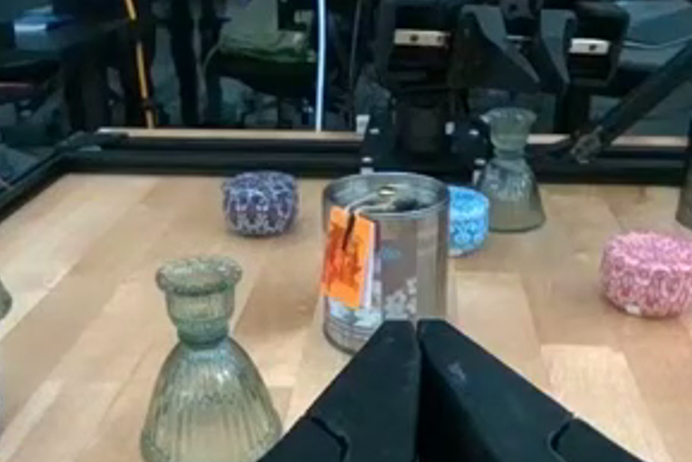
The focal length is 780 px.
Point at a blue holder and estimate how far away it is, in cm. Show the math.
Location: (468, 216)
Edge pixels: (468, 187), (468, 252)
Span in the image = 252 - 187 = 65 px
Real span ≈ 5.1 cm
Depth = focal length · real span / span in the image = 780 · 5.1 / 65 = 61.2 cm
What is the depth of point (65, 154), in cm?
81.1
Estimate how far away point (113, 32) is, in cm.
243.9
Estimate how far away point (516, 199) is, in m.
0.65
